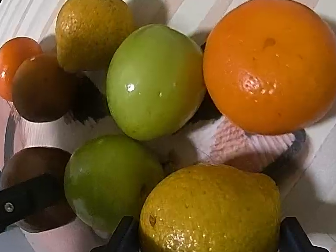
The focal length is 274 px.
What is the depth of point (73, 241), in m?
0.201
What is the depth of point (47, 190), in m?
0.138
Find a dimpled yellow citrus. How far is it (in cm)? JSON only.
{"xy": [207, 230], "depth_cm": 9.2}
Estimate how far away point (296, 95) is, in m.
0.100
